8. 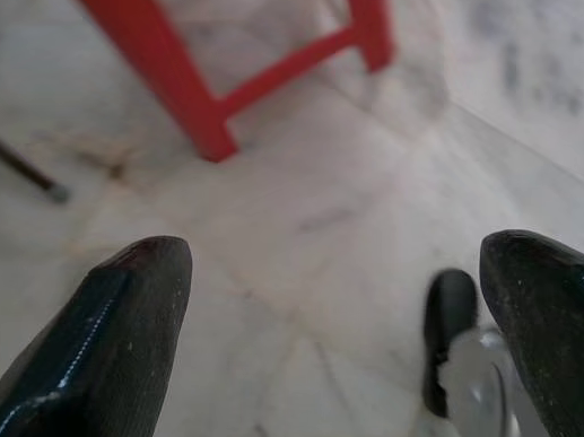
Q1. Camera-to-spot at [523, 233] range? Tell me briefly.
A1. Approximately 9.2 cm.

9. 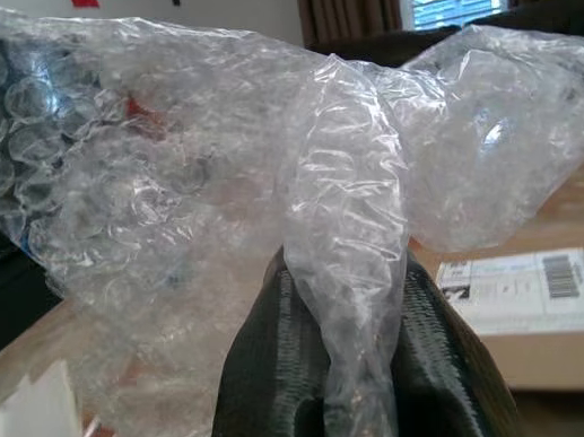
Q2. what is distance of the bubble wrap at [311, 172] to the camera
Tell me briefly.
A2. Approximately 7.7 cm.

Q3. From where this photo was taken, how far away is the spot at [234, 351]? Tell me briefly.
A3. About 6.3 cm.

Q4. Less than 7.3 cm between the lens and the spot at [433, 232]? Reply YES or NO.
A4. NO.

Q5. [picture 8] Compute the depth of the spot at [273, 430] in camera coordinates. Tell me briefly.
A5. I'd estimate 64.6 cm.

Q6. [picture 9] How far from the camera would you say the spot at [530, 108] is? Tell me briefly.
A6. 11.0 cm or so.

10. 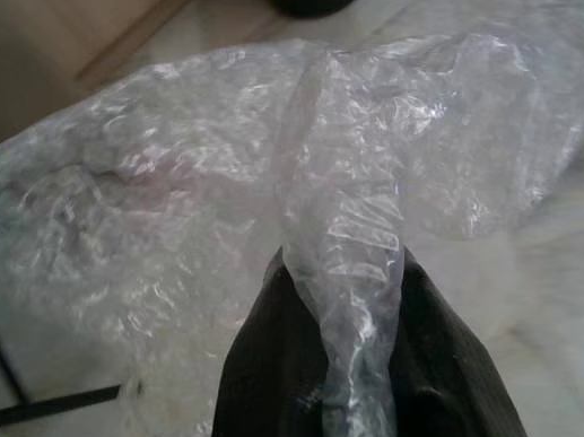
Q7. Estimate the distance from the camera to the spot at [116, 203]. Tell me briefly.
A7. Estimated at 13.8 cm.

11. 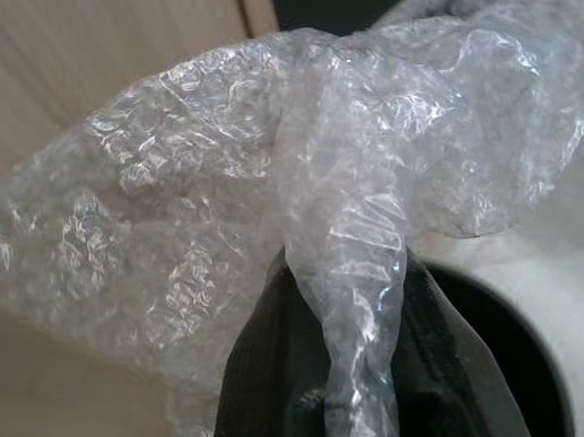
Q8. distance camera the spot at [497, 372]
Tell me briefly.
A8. Its depth is about 6.2 cm.

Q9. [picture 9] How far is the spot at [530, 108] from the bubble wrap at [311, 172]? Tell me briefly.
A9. Around 6.7 cm.

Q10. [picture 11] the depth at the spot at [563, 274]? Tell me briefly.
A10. I'd estimate 81.1 cm.

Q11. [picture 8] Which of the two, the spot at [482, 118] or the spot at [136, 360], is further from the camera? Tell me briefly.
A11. the spot at [482, 118]

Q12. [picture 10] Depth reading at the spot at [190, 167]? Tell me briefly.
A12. The spot at [190, 167] sits about 12.8 cm away.

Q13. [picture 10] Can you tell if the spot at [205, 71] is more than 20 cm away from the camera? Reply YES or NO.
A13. NO.

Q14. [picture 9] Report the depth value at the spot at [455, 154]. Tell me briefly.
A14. 10.5 cm.

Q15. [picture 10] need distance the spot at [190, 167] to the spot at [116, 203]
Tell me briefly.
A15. roughly 2.8 cm

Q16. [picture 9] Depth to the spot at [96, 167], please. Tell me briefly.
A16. The depth is 12.3 cm.

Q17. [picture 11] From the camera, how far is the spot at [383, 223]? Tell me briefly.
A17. Looks like 6.9 cm.

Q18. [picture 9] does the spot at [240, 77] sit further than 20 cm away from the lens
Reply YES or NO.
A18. NO.

